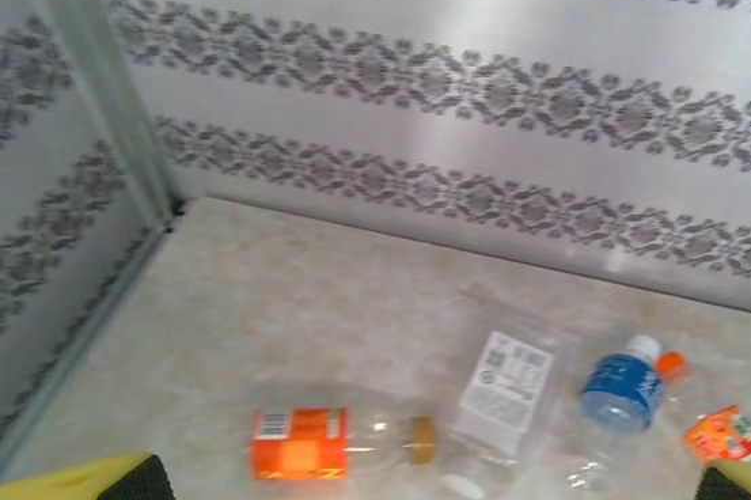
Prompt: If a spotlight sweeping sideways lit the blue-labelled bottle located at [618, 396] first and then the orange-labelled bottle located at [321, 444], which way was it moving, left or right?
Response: left

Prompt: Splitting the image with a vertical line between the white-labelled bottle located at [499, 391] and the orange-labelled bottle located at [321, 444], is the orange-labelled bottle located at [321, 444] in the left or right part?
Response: left

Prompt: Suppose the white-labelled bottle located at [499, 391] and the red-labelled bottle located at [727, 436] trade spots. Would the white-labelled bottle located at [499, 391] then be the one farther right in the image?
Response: yes

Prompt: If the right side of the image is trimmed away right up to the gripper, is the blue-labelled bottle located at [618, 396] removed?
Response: yes

